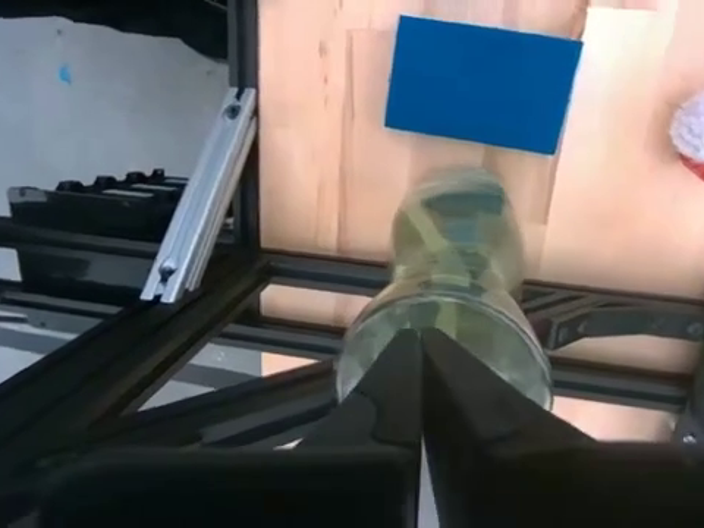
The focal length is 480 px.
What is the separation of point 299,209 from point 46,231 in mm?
200

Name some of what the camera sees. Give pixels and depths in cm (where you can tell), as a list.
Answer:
- bottle (452, 299)
- dark-blue sponge (484, 82): 27.3 cm

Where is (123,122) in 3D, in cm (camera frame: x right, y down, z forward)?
(-57.6, -35.8, 123.0)

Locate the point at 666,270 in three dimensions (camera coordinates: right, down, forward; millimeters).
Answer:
(201, 4, 292)

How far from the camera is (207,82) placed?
3.766ft

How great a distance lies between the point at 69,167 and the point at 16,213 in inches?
41.92

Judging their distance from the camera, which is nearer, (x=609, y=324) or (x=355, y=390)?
(x=355, y=390)

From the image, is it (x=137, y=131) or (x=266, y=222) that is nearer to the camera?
(x=266, y=222)

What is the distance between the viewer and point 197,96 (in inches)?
45.82

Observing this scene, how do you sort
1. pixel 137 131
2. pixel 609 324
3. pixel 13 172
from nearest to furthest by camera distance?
pixel 609 324
pixel 137 131
pixel 13 172

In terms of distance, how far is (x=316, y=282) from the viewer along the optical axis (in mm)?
334

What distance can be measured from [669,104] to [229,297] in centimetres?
27.9

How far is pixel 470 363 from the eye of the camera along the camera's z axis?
0.275ft

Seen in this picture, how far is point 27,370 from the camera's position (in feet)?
0.616

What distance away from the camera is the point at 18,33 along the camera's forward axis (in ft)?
4.001

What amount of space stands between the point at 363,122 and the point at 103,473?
29.4 cm

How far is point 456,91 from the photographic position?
0.277 m

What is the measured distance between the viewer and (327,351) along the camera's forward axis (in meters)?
0.344
